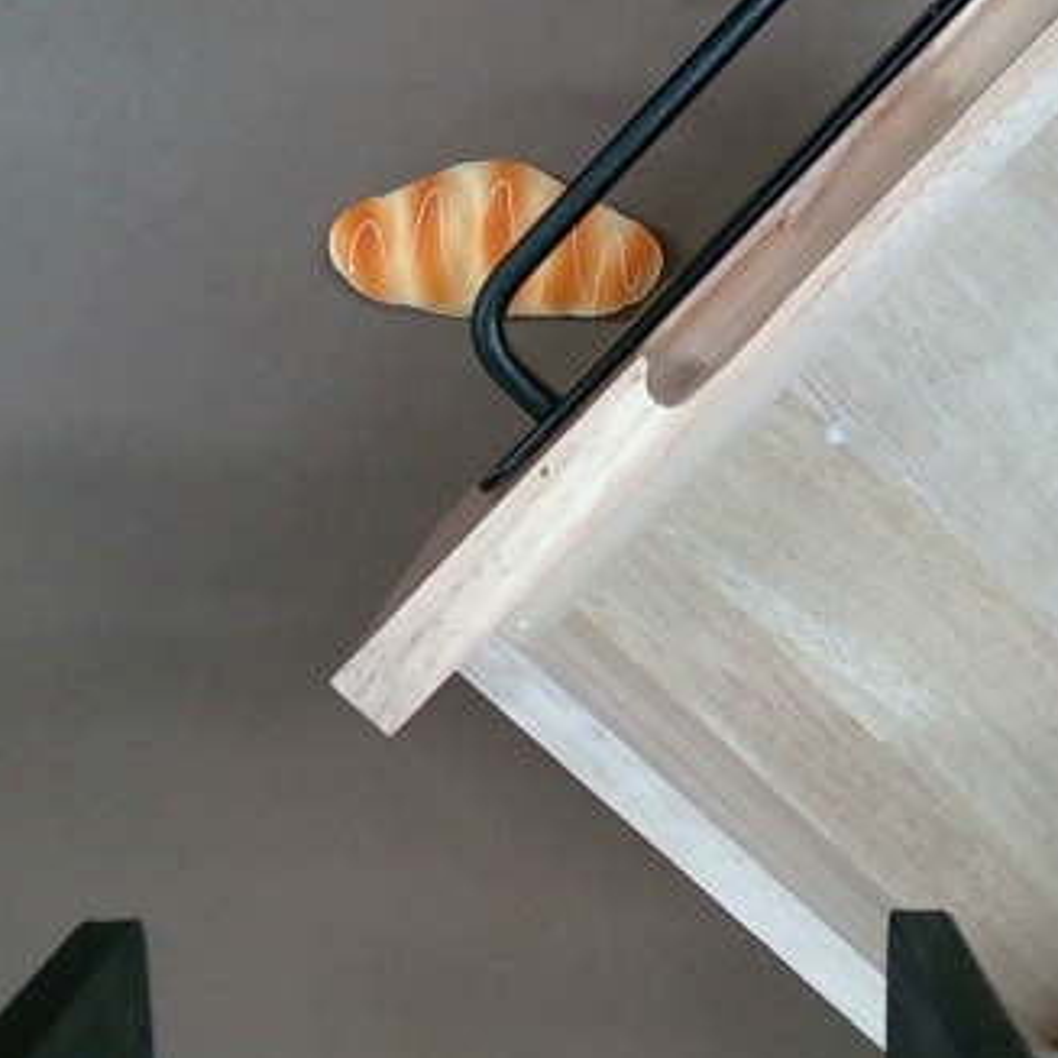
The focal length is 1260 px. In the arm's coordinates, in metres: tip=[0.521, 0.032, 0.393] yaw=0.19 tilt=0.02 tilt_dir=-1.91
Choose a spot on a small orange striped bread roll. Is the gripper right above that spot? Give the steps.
Small orange striped bread roll: at (422, 244)
Going straight down, the gripper lands at: (541, 667)
Offset right in the image ≈ -0.059 m
Offset up in the image ≈ 0.080 m
Image right, in the arm's axes = (cos(yaw), sin(yaw)) = (cos(0.19), sin(0.19)) = (0.982, 0.189)
Image up, in the arm's axes = (-sin(yaw), cos(yaw)) = (-0.189, 0.982)
Move = offset right · image right + offset up · image up = -0.059 · (0.982, 0.189) + 0.080 · (-0.189, 0.982) = (-0.073, 0.067) m
New position = tip + move = (0.521, 0.032) + (-0.073, 0.067) = (0.448, 0.099) m
Length of the move = √((-0.073)² + 0.067²) = 0.099 m
Lined up (within 0.02 m)? 0.099 ≥ 0.02, so no
